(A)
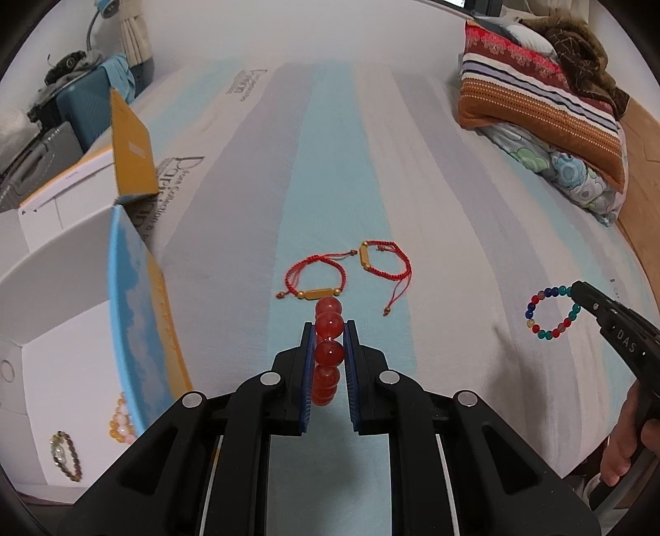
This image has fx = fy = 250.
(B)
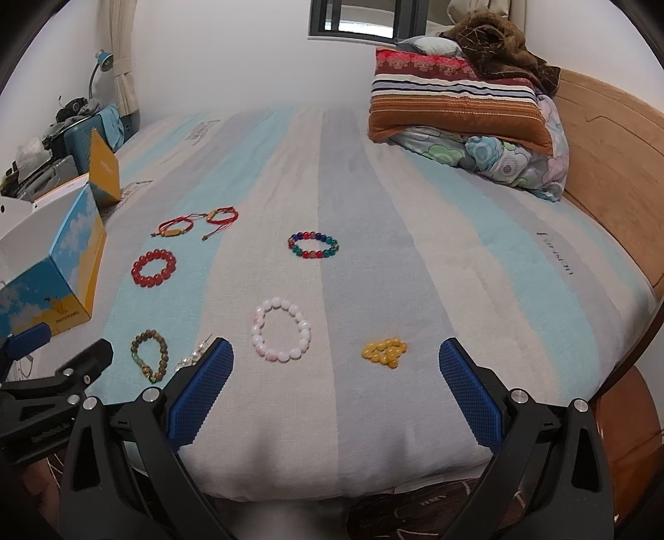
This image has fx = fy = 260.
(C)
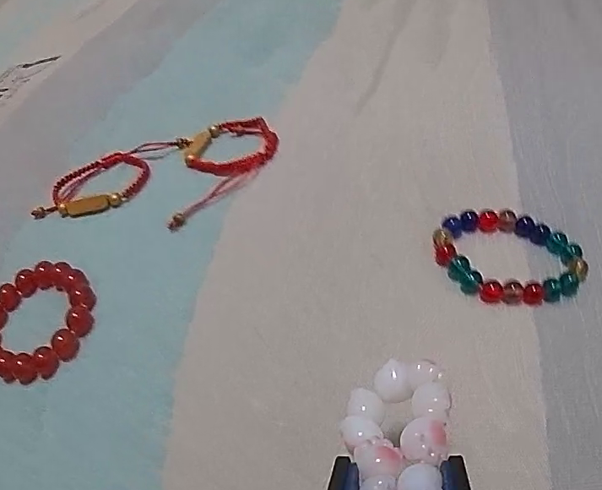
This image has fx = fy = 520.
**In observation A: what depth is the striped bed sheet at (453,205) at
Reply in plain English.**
0.388 meters, roughly.

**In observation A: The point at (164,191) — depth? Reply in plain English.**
Somewhere near 0.350 meters.

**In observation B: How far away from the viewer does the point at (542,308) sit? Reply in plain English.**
Estimated at 0.302 meters.

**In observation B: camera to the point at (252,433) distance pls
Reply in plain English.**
I'd estimate 0.181 meters.

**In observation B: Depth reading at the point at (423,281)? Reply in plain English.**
Roughly 0.329 meters from the viewpoint.

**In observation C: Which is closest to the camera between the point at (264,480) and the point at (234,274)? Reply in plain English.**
The point at (264,480), it seems.

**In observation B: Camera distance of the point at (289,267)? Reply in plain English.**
Looks like 0.326 meters.

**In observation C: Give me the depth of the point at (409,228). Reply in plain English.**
Its depth is about 0.248 meters.

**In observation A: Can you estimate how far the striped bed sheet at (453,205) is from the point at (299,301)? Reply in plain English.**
Somewhere around 0.312 meters.

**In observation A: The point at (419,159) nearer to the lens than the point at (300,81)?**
yep

